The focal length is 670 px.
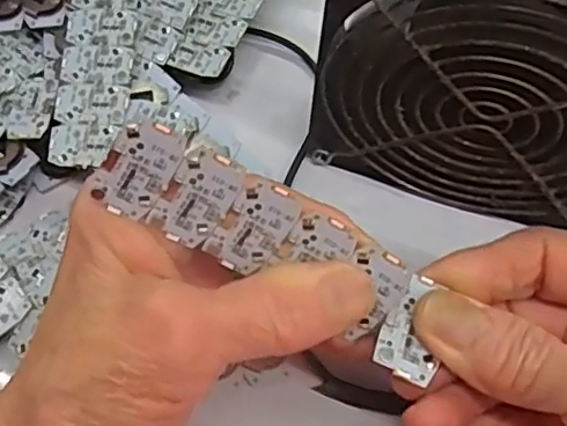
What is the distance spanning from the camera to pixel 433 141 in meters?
0.248

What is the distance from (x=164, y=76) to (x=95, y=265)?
123mm

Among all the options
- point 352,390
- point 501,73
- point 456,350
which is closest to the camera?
point 456,350

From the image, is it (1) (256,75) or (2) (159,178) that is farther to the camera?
(1) (256,75)

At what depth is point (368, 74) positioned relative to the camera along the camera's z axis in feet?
0.751

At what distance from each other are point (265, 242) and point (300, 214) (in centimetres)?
1.3

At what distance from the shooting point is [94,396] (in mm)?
164

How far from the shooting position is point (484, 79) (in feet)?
0.708

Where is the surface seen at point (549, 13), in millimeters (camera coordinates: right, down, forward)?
(71, -54, 184)

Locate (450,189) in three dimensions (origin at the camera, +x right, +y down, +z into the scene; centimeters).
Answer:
(6.5, -1.0, 27.1)

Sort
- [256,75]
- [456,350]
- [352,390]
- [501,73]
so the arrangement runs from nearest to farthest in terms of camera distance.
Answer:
[456,350], [501,73], [352,390], [256,75]

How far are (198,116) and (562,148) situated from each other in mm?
135

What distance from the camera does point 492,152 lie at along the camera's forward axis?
0.242m

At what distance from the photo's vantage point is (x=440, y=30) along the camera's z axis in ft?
0.656

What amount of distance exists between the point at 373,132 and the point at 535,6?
0.275 feet

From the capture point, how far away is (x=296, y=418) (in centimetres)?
24.1

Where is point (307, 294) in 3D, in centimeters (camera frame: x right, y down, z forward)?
(0.6, 2.1, 18.2)

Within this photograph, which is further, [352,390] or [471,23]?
[352,390]

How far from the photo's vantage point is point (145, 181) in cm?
17.6

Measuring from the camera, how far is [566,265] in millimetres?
199

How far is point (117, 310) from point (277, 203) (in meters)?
0.050

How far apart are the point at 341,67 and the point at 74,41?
0.384 feet

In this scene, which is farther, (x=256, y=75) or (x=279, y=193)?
(x=256, y=75)
